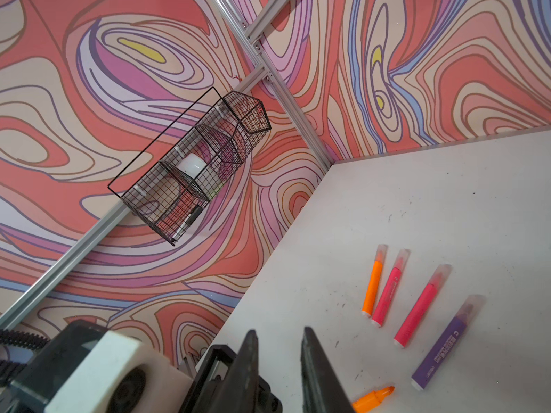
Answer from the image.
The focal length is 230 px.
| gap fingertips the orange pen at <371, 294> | 0.360 metres |
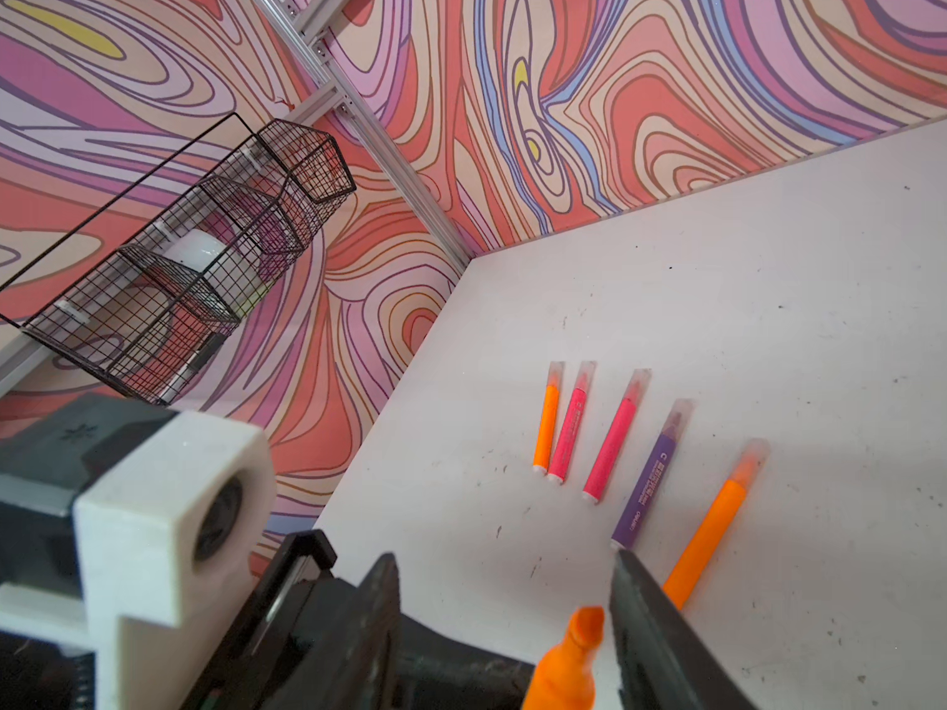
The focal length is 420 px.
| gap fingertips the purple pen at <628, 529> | 0.278 metres |
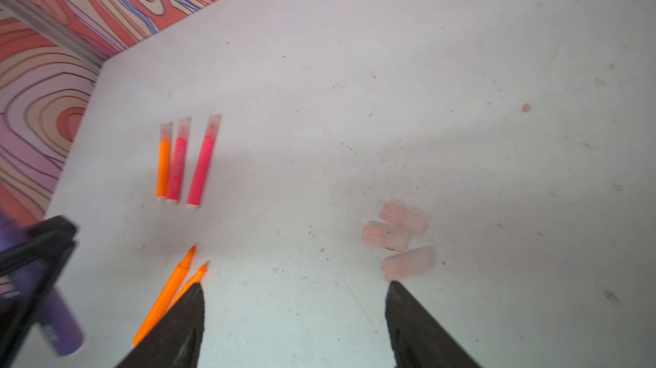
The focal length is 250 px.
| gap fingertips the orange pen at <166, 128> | 0.426 metres |
